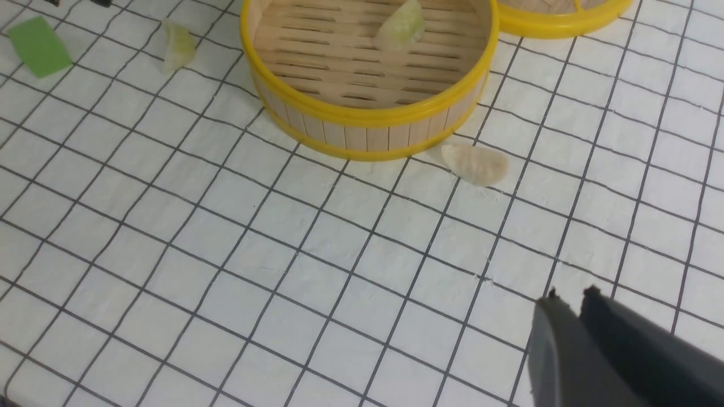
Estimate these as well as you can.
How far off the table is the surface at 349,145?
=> 2.1 cm
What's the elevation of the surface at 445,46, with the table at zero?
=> 2.7 cm
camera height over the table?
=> 39.2 cm
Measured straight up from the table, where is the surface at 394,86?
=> 2.7 cm
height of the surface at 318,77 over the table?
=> 2.6 cm
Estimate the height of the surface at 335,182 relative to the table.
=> 0.0 cm
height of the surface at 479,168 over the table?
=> 1.6 cm
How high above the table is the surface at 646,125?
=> 0.0 cm
